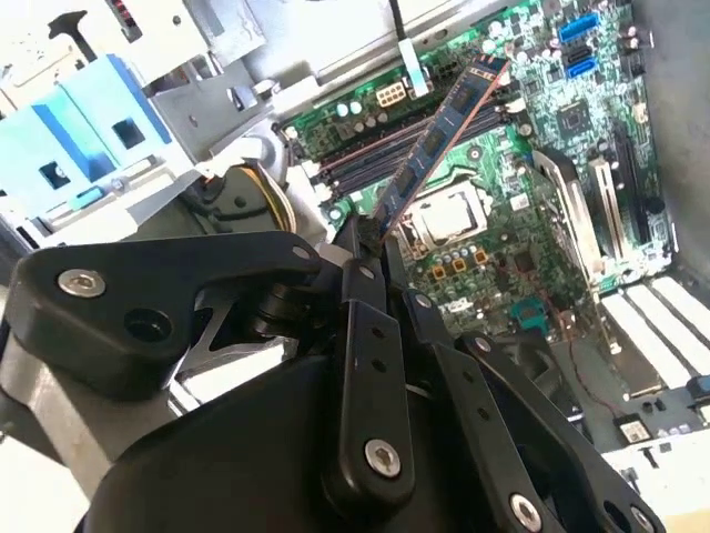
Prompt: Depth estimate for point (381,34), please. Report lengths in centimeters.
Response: 31.0cm

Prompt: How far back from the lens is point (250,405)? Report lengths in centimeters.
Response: 6.9cm

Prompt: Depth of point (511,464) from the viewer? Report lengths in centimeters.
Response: 7.2cm

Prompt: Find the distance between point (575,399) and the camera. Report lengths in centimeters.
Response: 27.2cm

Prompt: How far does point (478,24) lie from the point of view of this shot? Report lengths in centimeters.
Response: 29.0cm

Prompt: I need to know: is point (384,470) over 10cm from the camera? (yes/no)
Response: No

